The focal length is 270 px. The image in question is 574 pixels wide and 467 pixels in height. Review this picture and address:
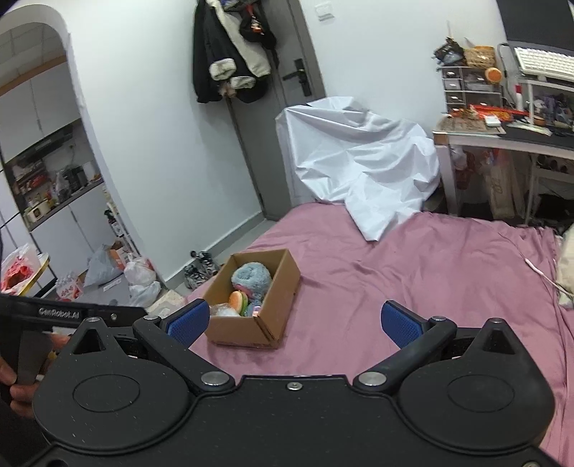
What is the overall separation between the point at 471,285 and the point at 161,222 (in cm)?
157.1

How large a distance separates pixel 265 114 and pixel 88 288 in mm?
2011

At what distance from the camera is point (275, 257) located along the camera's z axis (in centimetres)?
59.5

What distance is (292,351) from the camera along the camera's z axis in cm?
44.9

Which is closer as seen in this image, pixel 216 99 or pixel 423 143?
pixel 423 143

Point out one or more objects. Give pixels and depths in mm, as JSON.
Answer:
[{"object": "brown cardboard box", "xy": [248, 329], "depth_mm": 442}, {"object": "pink bedsheet", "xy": [448, 273], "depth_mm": 486}, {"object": "fluffy blue-grey plush", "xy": [251, 275], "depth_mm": 585}, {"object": "white sheet", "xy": [362, 158], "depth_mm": 956}, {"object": "burger-shaped toy", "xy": [239, 300], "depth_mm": 554}]

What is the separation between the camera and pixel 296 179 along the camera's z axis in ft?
3.69

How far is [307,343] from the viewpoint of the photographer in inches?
17.89

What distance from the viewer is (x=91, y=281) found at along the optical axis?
5.713 feet

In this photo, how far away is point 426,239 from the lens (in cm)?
58.9

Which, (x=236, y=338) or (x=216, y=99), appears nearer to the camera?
(x=236, y=338)

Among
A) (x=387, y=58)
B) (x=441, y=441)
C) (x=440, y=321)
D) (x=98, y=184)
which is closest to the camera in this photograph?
(x=441, y=441)

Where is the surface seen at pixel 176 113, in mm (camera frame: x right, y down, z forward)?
(-719, -750, 1402)

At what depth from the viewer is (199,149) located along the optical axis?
62.29 inches

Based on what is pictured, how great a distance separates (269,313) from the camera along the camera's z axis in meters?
0.46

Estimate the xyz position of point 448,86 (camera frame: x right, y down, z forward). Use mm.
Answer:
(543, -528, 720)

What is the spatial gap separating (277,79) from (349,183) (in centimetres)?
85.7

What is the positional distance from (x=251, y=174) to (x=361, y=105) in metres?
1.04
